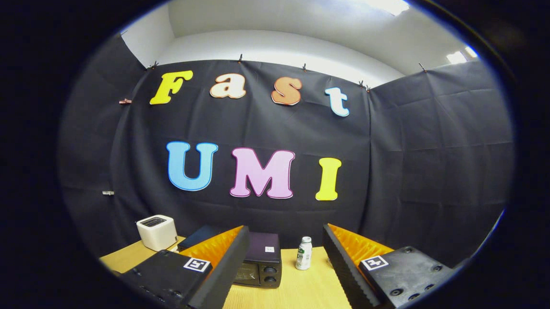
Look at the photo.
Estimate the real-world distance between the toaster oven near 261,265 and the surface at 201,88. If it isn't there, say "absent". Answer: Approx. 48.9 inches
